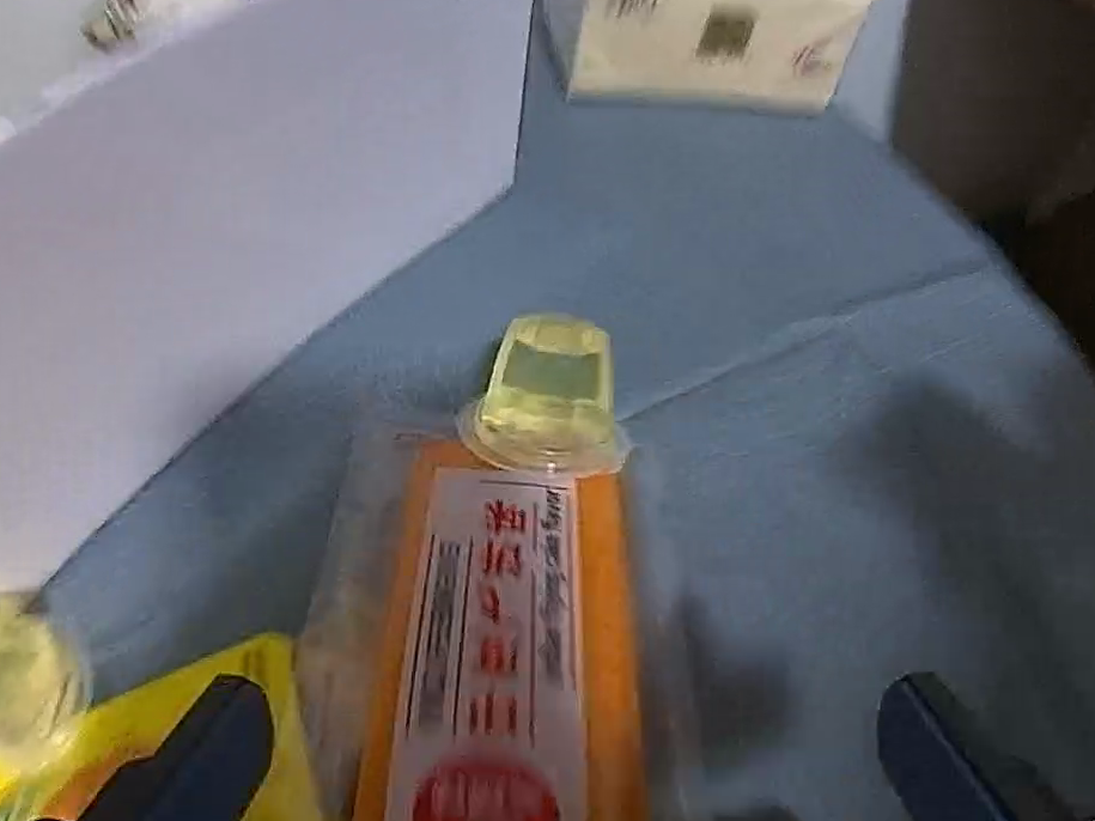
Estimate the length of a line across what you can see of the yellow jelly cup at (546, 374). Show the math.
Physical size ≈ 4.2 cm
Edges: (539, 471), (552, 313)
Size in the image = √((552 − 539)² + (471 − 313)²) = 159 px
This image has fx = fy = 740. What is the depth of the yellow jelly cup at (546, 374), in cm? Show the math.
Depth = focal length × physical size / size in the image = 740 × 4.2 / 159 = 19.5 cm
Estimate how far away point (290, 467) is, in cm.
19.9
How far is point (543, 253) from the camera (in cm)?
25.1
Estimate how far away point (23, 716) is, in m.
0.143
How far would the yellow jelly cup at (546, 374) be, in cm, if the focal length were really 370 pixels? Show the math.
Depth = focal length × physical size / size in the image = 370 × 4.2 / 159 = 9.8 cm
